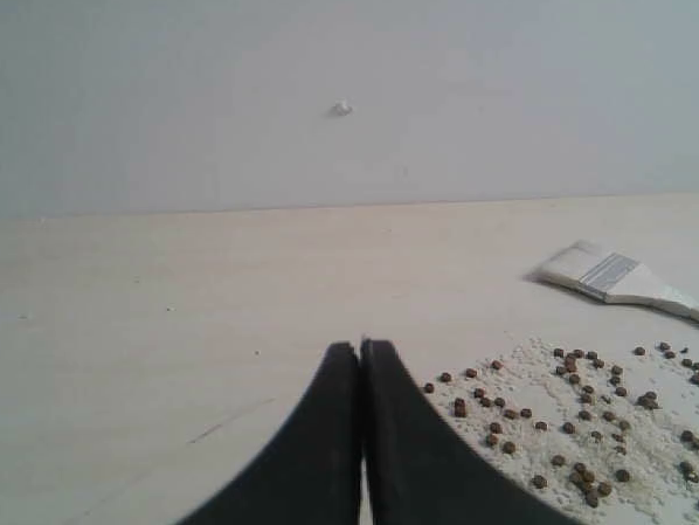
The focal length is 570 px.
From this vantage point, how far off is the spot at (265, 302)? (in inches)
approximately 20.6 in

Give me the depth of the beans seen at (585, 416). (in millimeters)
approximately 413 mm

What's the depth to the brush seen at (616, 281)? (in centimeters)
approximately 58.1 cm

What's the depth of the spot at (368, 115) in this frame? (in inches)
approximately 26.2 in

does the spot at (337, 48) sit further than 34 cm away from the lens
yes

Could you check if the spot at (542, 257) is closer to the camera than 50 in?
yes

